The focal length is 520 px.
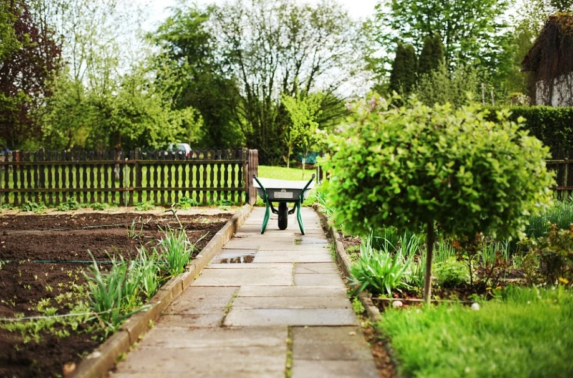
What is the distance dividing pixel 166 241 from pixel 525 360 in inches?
140

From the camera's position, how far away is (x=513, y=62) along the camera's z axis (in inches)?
1321

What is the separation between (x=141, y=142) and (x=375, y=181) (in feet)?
96.8

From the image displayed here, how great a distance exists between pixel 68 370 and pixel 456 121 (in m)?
2.91

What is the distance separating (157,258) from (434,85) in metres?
20.7

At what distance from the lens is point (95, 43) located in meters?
19.5

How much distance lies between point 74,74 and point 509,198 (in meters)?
19.6

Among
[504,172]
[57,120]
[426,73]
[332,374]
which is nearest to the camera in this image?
[332,374]

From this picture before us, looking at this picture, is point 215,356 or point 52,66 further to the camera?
point 52,66

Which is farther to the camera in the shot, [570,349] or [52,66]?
[52,66]

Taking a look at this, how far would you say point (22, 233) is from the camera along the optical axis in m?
7.72

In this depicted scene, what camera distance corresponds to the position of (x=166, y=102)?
21.3m

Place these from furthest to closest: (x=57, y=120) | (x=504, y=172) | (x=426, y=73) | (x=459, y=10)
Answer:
1. (x=459, y=10)
2. (x=426, y=73)
3. (x=57, y=120)
4. (x=504, y=172)

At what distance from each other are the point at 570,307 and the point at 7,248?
6024 mm

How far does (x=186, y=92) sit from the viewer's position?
3503cm

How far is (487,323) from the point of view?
333 cm

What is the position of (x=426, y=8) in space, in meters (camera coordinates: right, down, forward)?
(8.74, -11.24, 32.28)

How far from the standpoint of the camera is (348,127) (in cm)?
395

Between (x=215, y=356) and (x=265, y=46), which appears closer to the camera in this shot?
(x=215, y=356)

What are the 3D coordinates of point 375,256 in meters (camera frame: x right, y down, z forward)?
(0.79, 0.59, 4.59)

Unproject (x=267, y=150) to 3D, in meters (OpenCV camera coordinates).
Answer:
(-1.10, -2.25, 30.47)

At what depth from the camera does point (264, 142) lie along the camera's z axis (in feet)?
102

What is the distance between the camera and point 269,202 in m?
8.14
